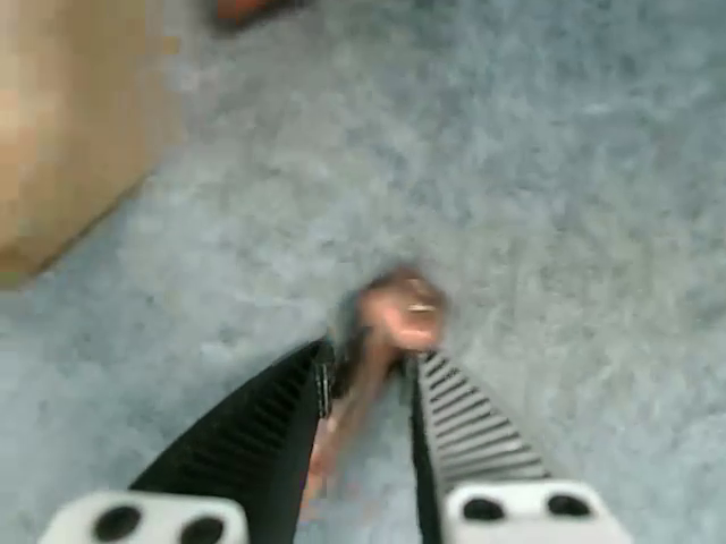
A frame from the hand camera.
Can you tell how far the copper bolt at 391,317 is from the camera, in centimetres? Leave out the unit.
12

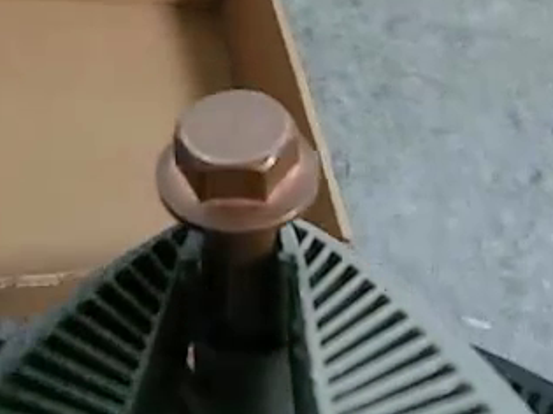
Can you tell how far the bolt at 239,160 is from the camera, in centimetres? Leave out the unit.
10

